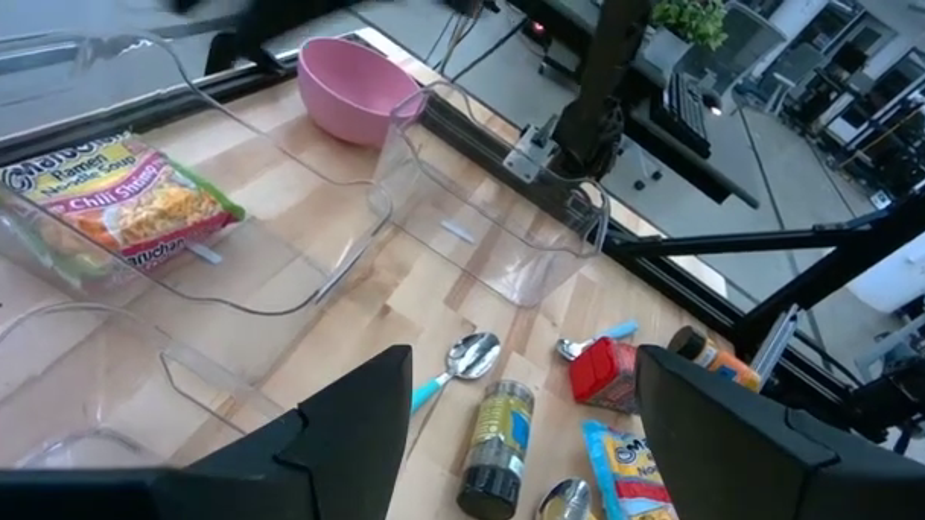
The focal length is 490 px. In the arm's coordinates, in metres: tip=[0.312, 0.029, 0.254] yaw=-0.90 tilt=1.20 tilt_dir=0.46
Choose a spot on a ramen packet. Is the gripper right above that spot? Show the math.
Ramen packet: at (123, 193)
Going straight down, the gripper lands: below the image
Offset right in the image ≈ -0.184 m
Offset up in the image ≈ 0.227 m
Image right, in the arm's axes = (cos(yaw), sin(yaw)) = (cos(-0.90), sin(-0.90)) = (0.622, -0.783)
Image up, in the arm's axes = (-sin(yaw), cos(yaw)) = (0.783, 0.622)
Move = offset right · image right + offset up · image up = -0.184 · (0.622, -0.783) + 0.227 · (0.783, 0.622) = (0.063, 0.285) m
New position = tip + move = (0.312, 0.029) + (0.063, 0.285) = (0.375, 0.314) m
Length of the move = √(0.063² + 0.285²) = 0.292 m
Lined up (within 0.02 m)? 0.292 ≥ 0.02, so no
